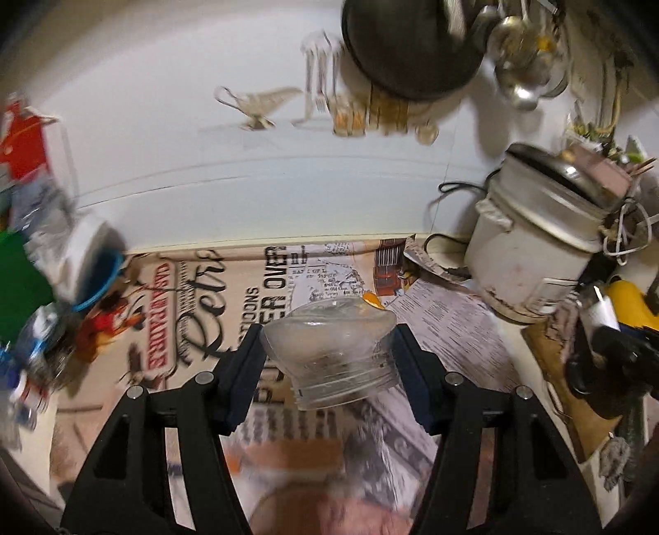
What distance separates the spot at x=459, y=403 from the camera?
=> 6.0 cm
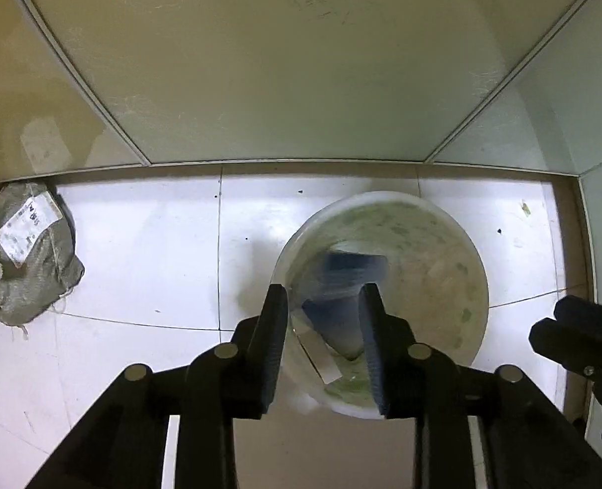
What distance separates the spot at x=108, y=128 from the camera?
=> 25.1 cm
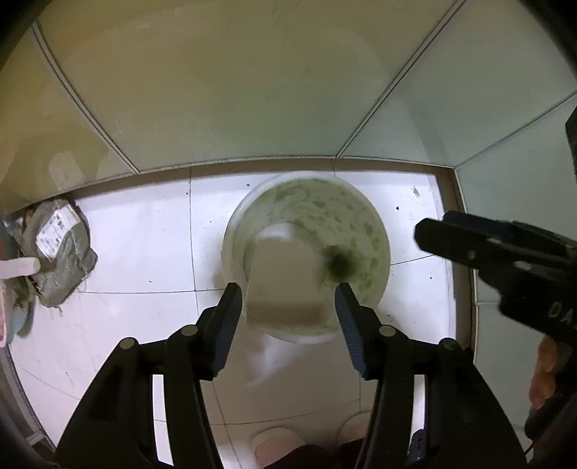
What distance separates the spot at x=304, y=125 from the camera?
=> 27.6 cm
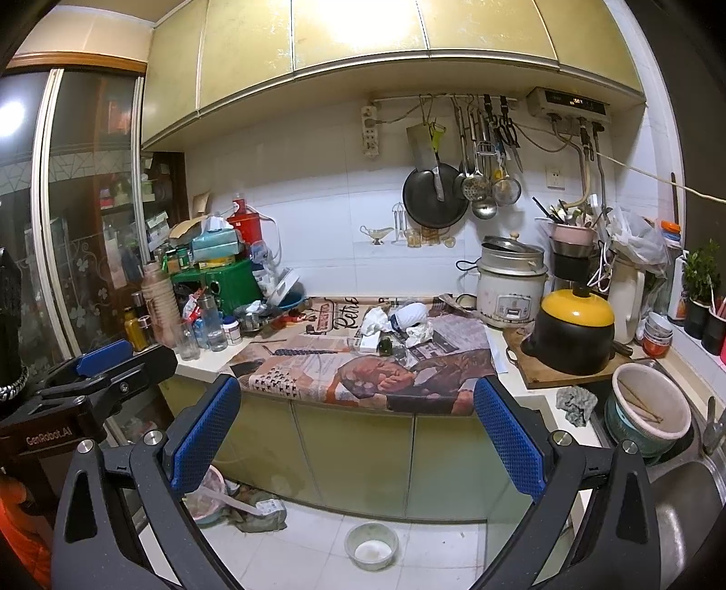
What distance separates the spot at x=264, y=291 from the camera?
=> 102.0 cm
